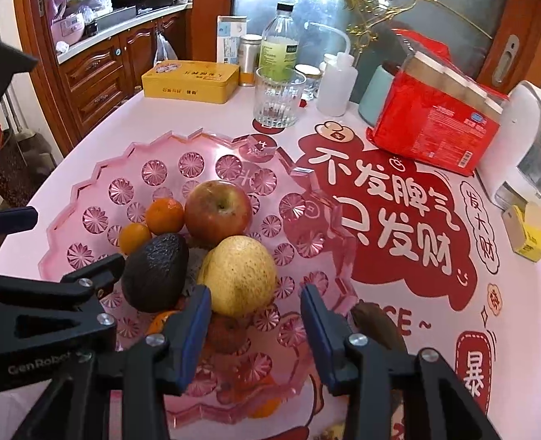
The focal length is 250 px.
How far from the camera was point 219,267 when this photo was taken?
0.177 m

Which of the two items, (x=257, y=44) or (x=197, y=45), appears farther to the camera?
(x=197, y=45)

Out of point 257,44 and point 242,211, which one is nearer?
point 242,211

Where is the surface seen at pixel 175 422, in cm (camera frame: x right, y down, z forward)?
(-5.6, 12.3, 10.9)

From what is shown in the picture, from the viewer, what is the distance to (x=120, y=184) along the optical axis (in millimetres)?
234

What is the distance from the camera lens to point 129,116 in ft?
1.271

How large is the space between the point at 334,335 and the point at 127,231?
0.679 feet

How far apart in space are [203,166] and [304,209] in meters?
0.123

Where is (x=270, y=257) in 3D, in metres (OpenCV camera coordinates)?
(0.000, 0.029, 0.195)

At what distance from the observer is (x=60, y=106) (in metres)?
0.714

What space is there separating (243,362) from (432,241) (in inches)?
12.20

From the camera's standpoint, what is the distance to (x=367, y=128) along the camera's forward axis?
1.480 feet

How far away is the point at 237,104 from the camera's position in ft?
1.442

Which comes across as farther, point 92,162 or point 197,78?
point 197,78

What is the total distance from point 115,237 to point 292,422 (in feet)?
0.816

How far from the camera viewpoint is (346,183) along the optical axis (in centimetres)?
35.2

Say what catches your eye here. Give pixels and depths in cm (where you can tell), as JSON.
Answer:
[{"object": "white appliance", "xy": [539, 144]}, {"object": "brown passion fruit", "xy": [228, 332], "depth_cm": 17.4}, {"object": "small yellow carton", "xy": [527, 231]}]

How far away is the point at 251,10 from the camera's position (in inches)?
16.65
